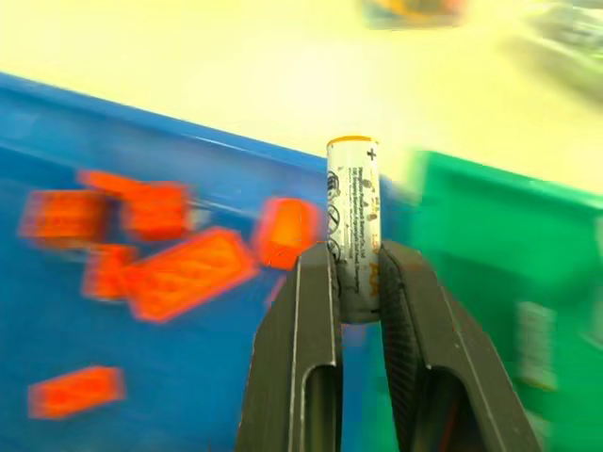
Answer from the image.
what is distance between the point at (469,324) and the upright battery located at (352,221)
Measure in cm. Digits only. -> 3.7
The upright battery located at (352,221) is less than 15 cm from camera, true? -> yes
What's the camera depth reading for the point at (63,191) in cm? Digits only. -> 21.6
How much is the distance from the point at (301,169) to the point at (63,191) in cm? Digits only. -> 14.0
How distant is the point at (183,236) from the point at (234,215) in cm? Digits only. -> 3.1
